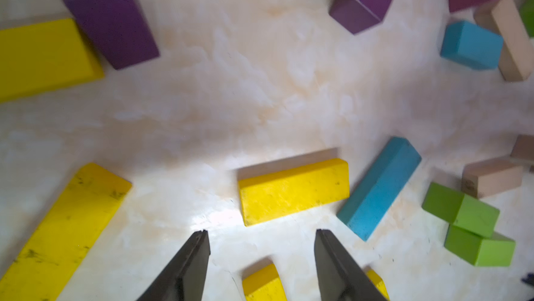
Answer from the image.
Q1. Which lateral side of the fingertips, as seen in the photo, is the yellow cube at pixel <23, 61> on?
A: left
B: right
A1. A

Q2. Which vertical image direction gets the gripper out of the way of the yellow cube at pixel <23, 61>?
A: down
B: up
A2. A

